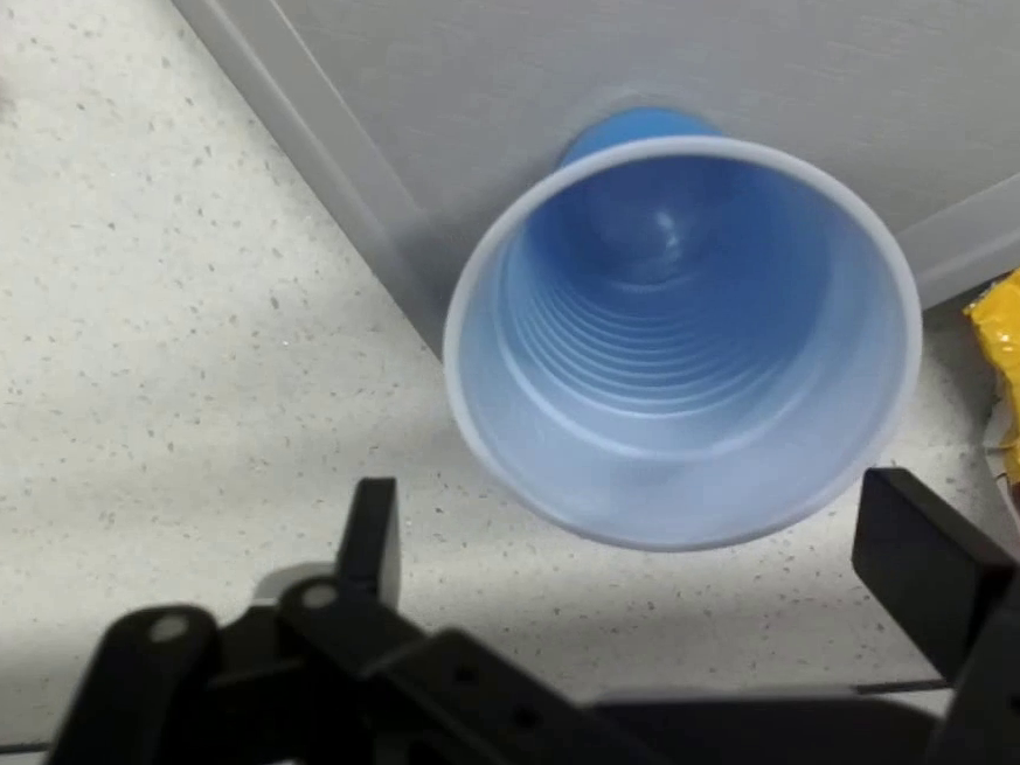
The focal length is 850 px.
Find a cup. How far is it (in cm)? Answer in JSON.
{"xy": [684, 397], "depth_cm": 23.3}
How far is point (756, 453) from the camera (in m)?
0.20
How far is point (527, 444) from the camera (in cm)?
20.1
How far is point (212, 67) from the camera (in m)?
0.27
